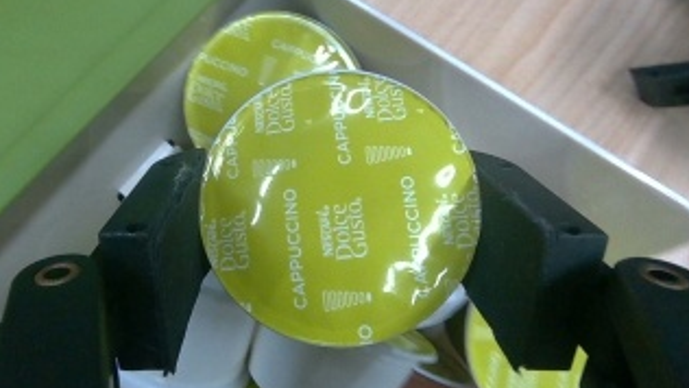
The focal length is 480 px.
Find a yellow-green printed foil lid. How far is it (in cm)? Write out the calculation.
Pixel: (341, 214)
Opposite edges: (201, 209), (478, 209)
Apparent size = 478 − 201 = 277 px
Real size ≈ 4.7 cm
Depth = focal length × real size / apparent size = 480 × 4.7 / 277 = 8.1 cm
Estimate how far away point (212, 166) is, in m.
0.083
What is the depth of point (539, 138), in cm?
11.8
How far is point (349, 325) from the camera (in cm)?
7.4
